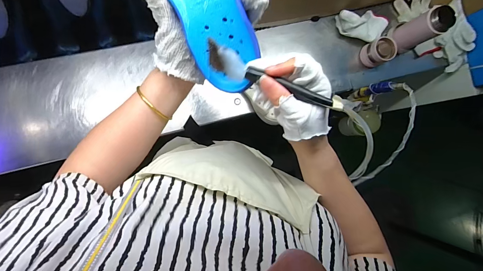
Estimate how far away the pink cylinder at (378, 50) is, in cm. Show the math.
Opposite edges: (359, 61), (396, 44)
Actual size parallel to the image plane ≈ 11.2 cm
Apparent size = sqrt((396 - 359)^2 + (61 - 44)^2) = 41 px
Focal length ≈ 260 px
Depth = focal length * actual size / apparent size = 260 * 11.2 / 41 = 71.0 cm
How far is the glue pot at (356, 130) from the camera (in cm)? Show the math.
Opposite edges: (338, 123), (381, 123)
Actual size parallel to the image plane ≈ 13.6 cm
Apparent size = 381 - 338 = 43 px
Depth = focal length * actual size / apparent size = 260 * 13.6 / 43 = 82.2 cm
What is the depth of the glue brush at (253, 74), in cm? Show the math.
Opposite edges: (208, 49), (342, 110)
Actual size parallel to the image plane ≈ 16.2 cm
Apparent size = sqrt((342 - 208)^2 + (110 - 49)^2) = 147 px
Depth = focal length * actual size / apparent size = 260 * 16.2 / 147 = 28.7 cm
